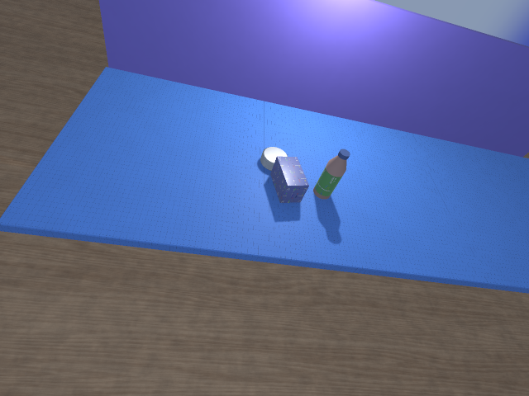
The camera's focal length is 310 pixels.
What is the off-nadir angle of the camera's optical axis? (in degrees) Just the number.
42
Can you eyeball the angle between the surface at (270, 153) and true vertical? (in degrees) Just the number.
90
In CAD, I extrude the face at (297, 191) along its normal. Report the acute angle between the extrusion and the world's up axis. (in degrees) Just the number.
90
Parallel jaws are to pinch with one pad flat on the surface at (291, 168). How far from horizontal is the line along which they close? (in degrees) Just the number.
90
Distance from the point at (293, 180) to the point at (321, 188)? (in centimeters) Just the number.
11.4
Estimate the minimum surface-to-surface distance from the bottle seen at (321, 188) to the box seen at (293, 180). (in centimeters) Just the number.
5.8
